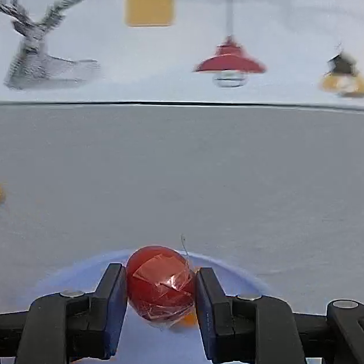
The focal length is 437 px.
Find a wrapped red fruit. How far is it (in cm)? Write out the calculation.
Location: (160, 290)
Edge pixels: (161, 246), (161, 324)
Size in pixels = 324 - 246 = 78 px
Real size ~ 2.7 cm
Distance from the camera = focal length * real size / size in pixels = 437 * 2.7 / 78 = 15.1 cm
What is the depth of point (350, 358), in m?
0.072
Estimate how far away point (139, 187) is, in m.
0.383
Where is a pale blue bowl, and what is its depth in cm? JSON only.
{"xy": [236, 279], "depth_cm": 28.0}
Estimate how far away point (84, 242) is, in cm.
34.4
